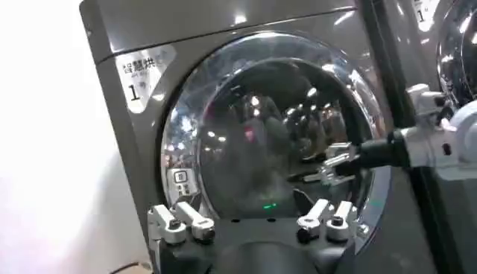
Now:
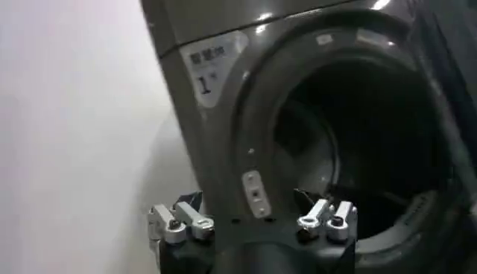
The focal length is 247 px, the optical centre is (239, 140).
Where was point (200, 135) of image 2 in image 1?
[128, 136]
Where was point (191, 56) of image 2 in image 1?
[124, 65]
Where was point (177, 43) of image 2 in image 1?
[112, 53]
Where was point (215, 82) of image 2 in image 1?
[143, 90]
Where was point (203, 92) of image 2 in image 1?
[132, 99]
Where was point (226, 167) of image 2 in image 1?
[150, 166]
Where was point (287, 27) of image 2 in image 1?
[213, 43]
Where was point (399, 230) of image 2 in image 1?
hidden
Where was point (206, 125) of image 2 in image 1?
[134, 128]
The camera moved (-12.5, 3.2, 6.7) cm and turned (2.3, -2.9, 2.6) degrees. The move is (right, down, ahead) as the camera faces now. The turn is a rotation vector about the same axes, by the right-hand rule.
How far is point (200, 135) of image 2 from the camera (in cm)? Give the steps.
Same point in image 1: (128, 136)
Lens distortion: small
Corrected for the turn = (128, 136) rotated by (-2.3, 2.9, -2.6) degrees = (143, 151)
Parallax in x = 143 − 200 = -57 px
Pixels from centre = 143 − 239 = -96 px
Depth = (focal length × move right − pixels from centre × move ahead) / parallax = (247 × (-12.5) − (-96) × 6.7) / (-57) = (-3087.5 − (-643.2)) / (-57) = -2444.3 / (-57) = 42.9 cm
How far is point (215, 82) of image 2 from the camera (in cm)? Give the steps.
Same point in image 1: (143, 90)
Lens distortion: small
Corrected for the turn = (143, 90) rotated by (-2.3, 2.9, -2.6) degrees = (156, 105)
Parallax in x = 156 − 215 = -59 px
Pixels from centre = 156 − 239 = -83 px
Depth = (focal length × move right − pixels from centre × move ahead) / parallax = (247 × (-12.5) − (-83) × 6.7) / (-59) = (-3087.5 − (-556.1)) / (-59) = -2531.4 / (-59) = 42.9 cm
